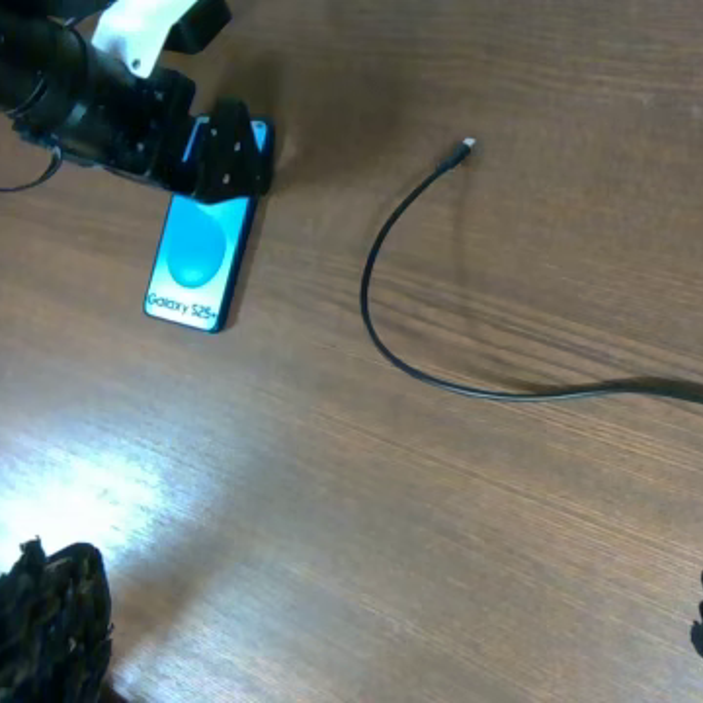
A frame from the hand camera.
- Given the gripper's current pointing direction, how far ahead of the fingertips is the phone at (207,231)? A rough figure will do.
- It's 38 centimetres.
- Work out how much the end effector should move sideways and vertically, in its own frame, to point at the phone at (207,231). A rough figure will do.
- Go 16 centimetres left and 4 centimetres down.
